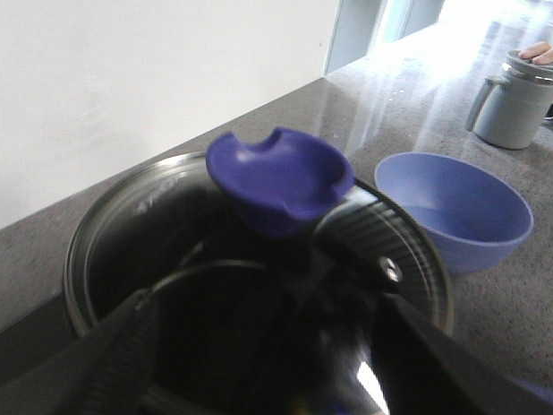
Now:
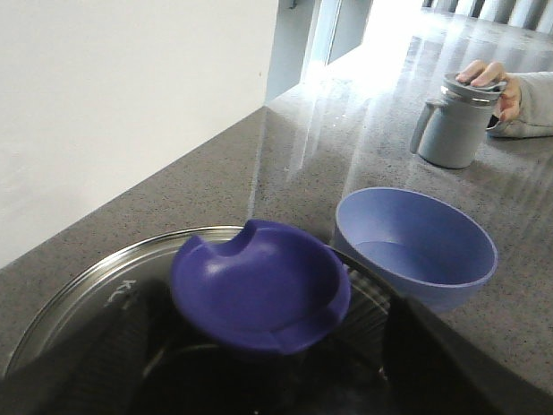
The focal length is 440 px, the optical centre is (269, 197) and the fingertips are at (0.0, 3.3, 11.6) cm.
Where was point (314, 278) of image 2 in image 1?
[325, 174]
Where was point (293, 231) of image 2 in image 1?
[313, 140]
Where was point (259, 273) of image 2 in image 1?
[280, 167]
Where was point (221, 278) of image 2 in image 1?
[247, 165]
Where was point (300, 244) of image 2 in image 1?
[317, 148]
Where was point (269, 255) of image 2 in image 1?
[290, 156]
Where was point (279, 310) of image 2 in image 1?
[291, 193]
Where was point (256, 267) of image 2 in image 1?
[277, 162]
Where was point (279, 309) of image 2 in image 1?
[291, 192]
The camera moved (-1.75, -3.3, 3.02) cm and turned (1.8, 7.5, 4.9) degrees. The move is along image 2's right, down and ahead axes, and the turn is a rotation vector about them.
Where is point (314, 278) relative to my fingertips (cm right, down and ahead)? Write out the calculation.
Match in image 1: (325, 174)
Lens distortion: small
Without the rotation = (325, 174) rotated by (-1.8, -7.5, -4.9) degrees = (266, 186)
Disparity in y = 186 - 278 = -92 px
Pixels from centre = 186 - 197 = -11 px
Depth = (focal length * move down - pixels from centre * move ahead) / disparity = (440 * (-3.3) - (-11) * 3.02) / (-92) = (-1452 - (-33.22)) / (-92) = -1418.78 / (-92) = 15.4 cm
Right of the camera = (x - centre x) * depth / focal length = (314 - 269) * 15.4 / 440 = 1.6 cm
Down from the camera = (y - centre y) * depth / focal length = (278 - 197) * 15.4 / 440 = 2.8 cm
From the fingertips = (right, down, depth) - fingertips = (1.6, 2.8, 15.4) - (0.0, 3.3, 11.6) = (1.6, -0.5, 3.8) cm
Would the fingertips close on that exact spot? no
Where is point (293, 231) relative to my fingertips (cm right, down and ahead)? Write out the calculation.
Match in image 1: (313, 140)
Lens distortion: small
Without the rotation = (313, 140) rotated by (-1.8, -7.5, -4.9) degrees = (251, 153)
Disparity in y = 153 - 231 = -78 px
Pixels from centre = 153 - 197 = -44 px
Depth = (focal length * move down - pixels from centre * move ahead) / disparity = (440 * (-3.3) - (-44) * 3.02) / (-78) = (-1452 - (-132.88)) / (-78) = -1319.12 / (-78) = 16.9 cm
Right of the camera = (x - centre x) * depth / focal length = (293 - 269) * 16.9 / 440 = 0.9 cm
Down from the camera = (y - centre y) * depth / focal length = (231 - 197) * 16.9 / 440 = 1.3 cm
From the fingertips = (right, down, depth) - fingertips = (0.9, 1.3, 16.9) - (0.0, 3.3, 11.6) = (0.9, -2.0, 5.3) cm
Would the fingertips close on that exact spot? no
